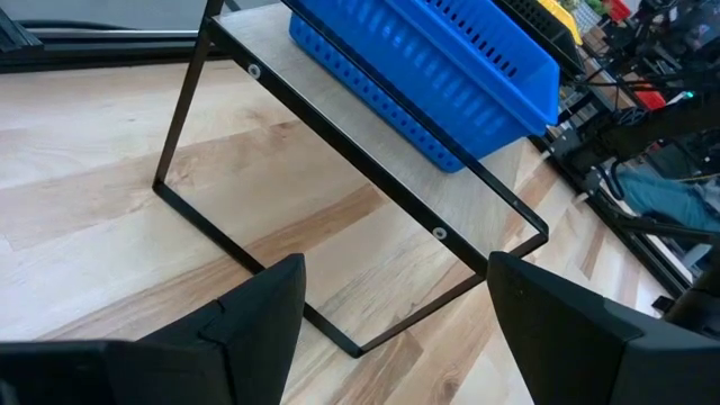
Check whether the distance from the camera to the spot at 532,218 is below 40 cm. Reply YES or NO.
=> YES
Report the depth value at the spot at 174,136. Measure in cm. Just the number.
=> 24.0
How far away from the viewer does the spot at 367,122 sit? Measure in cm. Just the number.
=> 20.7
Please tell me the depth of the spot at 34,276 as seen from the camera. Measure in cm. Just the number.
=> 20.8
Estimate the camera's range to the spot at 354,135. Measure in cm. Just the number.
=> 19.3
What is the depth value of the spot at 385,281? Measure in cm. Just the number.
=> 34.3
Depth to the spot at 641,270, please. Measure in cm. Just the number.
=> 68.3
